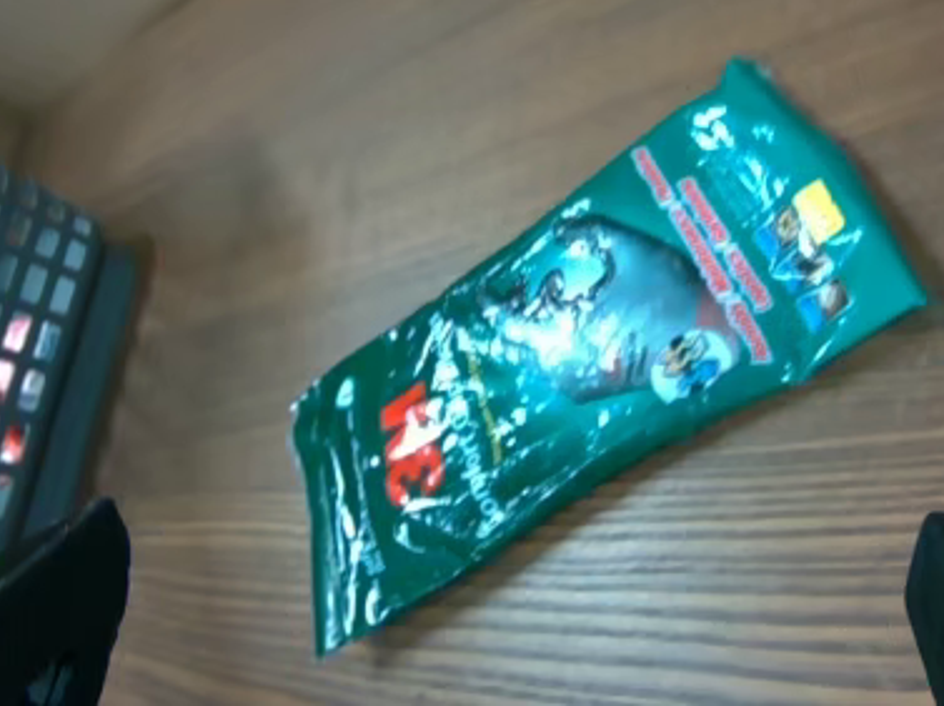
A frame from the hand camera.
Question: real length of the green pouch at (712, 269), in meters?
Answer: roughly 0.288 m

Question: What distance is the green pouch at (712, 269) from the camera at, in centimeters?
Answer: roughly 31.6 cm

